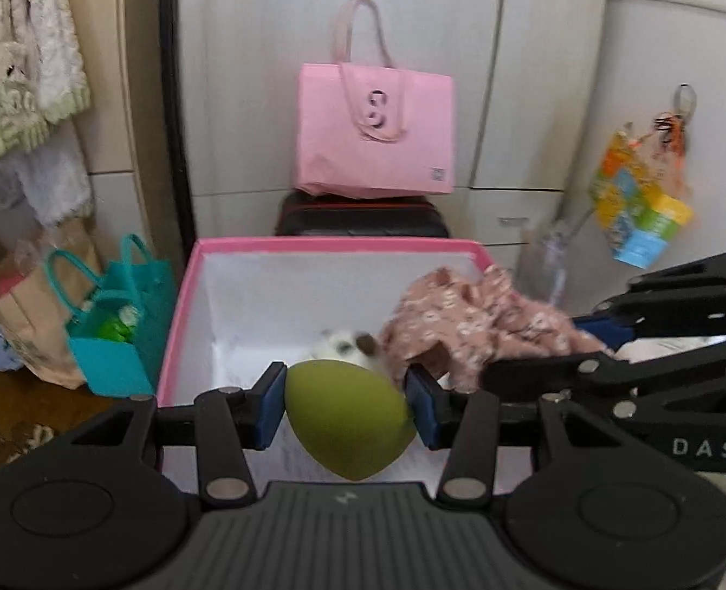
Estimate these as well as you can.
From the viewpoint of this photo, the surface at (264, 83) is 73.9 centimetres away.
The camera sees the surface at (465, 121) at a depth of 89.4 centimetres.
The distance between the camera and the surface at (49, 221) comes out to 77.1 centimetres.
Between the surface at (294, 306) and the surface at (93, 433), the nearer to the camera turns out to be the surface at (93, 433).
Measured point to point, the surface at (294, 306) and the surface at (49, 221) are 88.1 centimetres apart.
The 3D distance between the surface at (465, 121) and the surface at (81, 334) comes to 100.0 centimetres.
